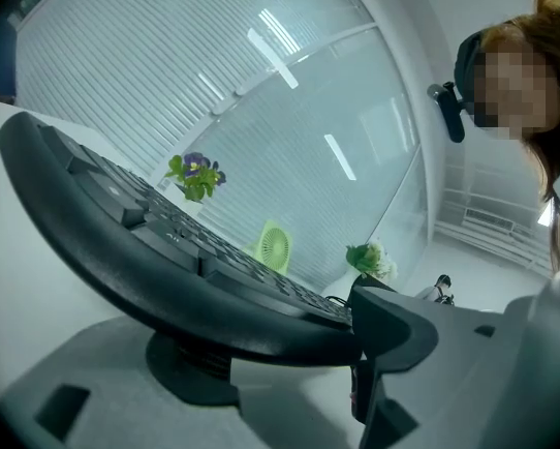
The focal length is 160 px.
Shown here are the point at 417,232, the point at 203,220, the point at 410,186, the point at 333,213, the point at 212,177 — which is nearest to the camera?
the point at 212,177

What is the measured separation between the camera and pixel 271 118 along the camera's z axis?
1.522 feet

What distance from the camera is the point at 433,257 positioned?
5.667ft

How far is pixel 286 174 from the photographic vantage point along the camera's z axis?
56.4cm

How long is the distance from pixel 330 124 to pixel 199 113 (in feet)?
1.638

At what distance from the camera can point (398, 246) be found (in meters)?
1.212

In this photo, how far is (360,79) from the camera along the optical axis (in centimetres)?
52.5

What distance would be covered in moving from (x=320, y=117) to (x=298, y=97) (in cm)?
12.5

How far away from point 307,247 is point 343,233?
235 mm

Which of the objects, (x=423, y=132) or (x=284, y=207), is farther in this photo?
(x=423, y=132)

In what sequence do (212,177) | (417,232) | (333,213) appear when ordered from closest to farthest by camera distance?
1. (212,177)
2. (333,213)
3. (417,232)

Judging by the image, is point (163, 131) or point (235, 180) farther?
point (235, 180)

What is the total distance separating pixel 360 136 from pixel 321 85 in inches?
12.23

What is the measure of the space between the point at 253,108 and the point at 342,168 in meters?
0.462

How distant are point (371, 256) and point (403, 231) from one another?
3.354ft

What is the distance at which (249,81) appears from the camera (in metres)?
0.371

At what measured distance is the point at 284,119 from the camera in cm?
48.3

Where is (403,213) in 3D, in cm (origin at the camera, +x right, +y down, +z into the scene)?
(101.8, -7.5, 107.0)

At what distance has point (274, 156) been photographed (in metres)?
0.521

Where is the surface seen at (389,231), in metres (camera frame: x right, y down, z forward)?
(0.824, 0.063, 1.029)

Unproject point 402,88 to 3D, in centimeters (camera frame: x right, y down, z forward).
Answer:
(84.1, -93.4, 65.9)

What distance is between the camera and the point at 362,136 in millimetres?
647

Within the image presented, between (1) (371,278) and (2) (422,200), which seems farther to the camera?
(2) (422,200)
